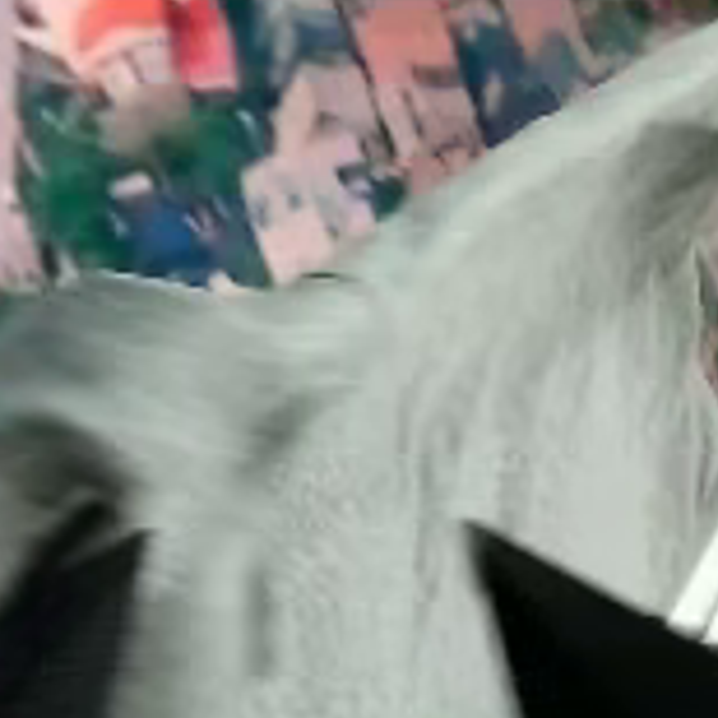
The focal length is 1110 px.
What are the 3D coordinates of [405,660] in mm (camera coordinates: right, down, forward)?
(21, 136, 501)

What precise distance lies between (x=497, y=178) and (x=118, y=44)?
228 mm

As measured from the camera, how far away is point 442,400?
52.4cm

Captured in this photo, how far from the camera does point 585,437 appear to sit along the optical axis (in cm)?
64.6

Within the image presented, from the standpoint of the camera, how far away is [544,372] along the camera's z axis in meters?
0.61

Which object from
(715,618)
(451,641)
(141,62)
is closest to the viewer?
(141,62)

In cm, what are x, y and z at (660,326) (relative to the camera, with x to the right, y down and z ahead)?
(19.1, -2.0, 72.0)

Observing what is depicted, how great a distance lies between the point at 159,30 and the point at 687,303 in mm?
466

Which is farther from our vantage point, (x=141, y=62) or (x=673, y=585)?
(x=673, y=585)

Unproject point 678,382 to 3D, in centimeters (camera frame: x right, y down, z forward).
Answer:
(21.0, 1.5, 74.2)

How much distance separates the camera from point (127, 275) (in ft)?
1.23

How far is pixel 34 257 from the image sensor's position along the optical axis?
35.0cm

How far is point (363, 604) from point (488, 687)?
0.379 ft

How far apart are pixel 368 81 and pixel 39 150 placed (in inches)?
7.06

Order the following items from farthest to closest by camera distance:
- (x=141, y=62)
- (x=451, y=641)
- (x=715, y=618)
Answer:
1. (x=715, y=618)
2. (x=451, y=641)
3. (x=141, y=62)

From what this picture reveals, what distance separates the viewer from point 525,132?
1.920 ft

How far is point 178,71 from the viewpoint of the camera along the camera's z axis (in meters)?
0.40

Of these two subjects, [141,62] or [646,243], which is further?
[646,243]

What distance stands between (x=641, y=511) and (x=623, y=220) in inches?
7.18

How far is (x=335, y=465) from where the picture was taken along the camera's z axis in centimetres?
45.9

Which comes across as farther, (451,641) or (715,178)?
(715,178)

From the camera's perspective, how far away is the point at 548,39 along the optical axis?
60.9 cm

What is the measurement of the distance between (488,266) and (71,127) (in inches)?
9.54
